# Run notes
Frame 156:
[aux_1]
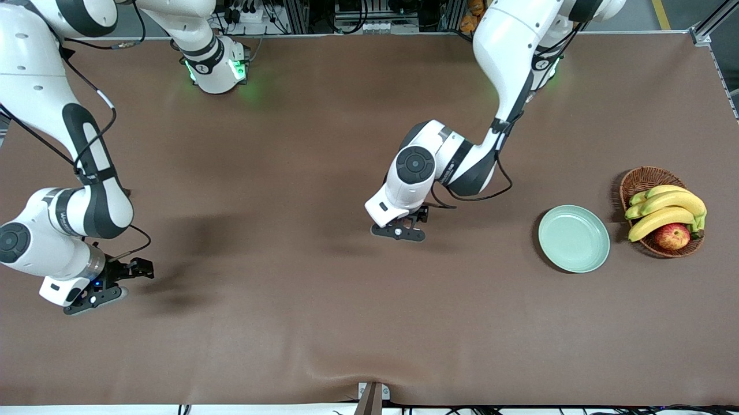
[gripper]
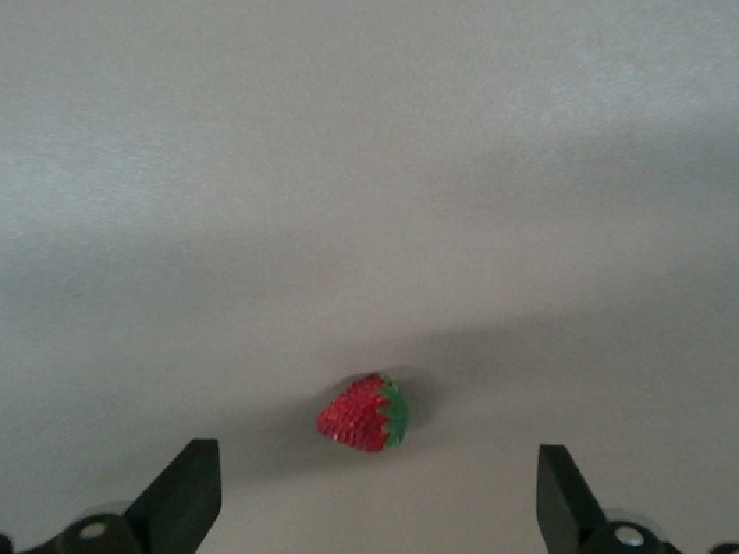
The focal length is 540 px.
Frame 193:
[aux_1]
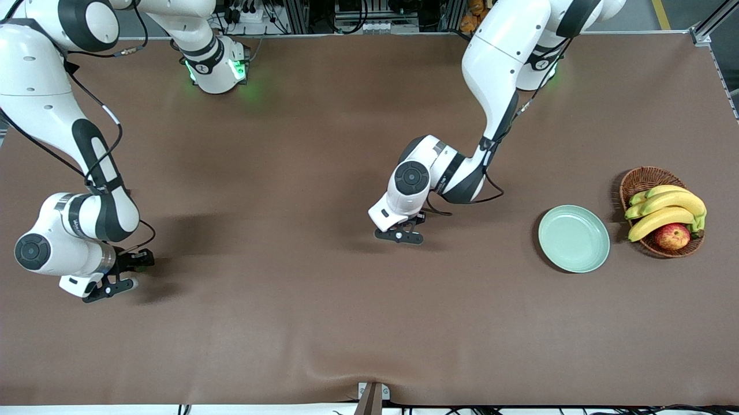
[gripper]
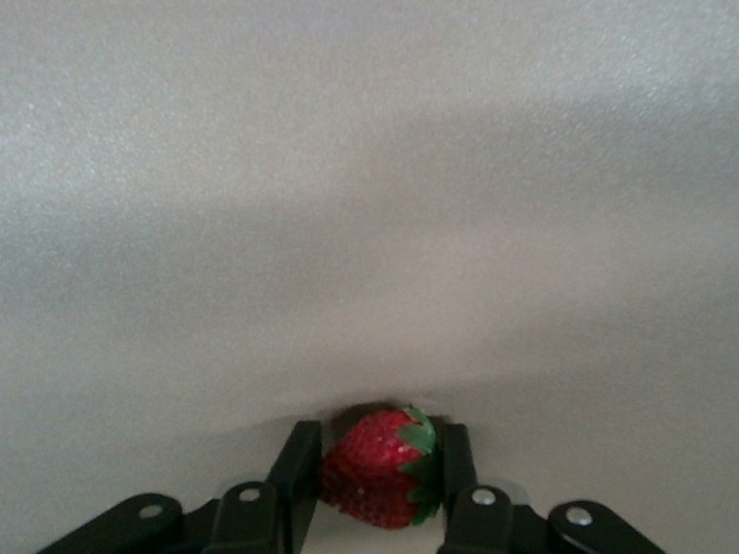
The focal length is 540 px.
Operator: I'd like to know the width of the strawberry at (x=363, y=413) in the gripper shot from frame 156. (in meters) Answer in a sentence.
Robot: From the image, the width of the strawberry at (x=363, y=413) in the gripper shot from frame 156 is estimated at 0.030 m.
